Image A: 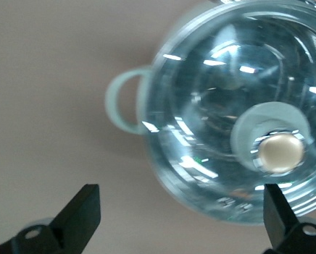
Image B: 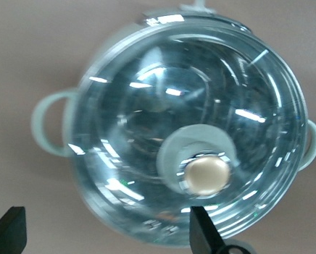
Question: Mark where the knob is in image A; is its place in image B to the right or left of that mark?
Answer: left

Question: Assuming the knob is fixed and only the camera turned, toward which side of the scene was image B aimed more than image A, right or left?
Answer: right

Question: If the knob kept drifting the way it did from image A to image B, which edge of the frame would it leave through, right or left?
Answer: left

